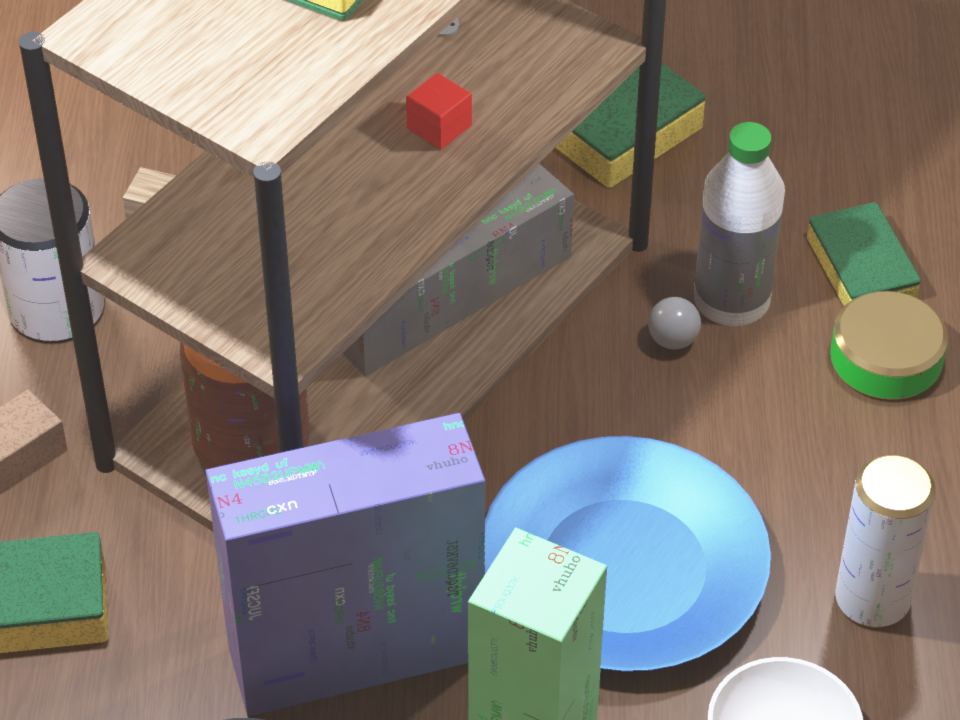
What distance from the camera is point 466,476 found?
161.7 cm

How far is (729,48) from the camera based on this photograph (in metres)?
2.173

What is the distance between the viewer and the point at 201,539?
72.25 inches

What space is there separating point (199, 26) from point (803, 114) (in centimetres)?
70.4

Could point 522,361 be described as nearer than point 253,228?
No

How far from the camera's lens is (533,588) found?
1.558m

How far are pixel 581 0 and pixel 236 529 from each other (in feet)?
2.579

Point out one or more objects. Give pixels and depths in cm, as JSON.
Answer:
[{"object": "can", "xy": [38, 261], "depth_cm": 188.4}]

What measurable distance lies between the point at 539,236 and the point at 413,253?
24.6cm

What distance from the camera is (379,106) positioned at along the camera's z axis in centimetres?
181.7

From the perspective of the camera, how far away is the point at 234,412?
1787 mm

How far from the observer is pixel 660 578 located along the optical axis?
1.808m

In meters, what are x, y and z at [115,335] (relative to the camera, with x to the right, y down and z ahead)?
(-0.279, -0.019, 1.961)

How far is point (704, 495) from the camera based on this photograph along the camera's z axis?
1844 mm

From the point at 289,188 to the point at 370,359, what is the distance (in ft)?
0.632

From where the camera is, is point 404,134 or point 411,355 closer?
point 404,134

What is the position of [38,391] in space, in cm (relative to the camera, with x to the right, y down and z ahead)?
(-33.2, 2.4, 192.5)

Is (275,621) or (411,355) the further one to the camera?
(411,355)
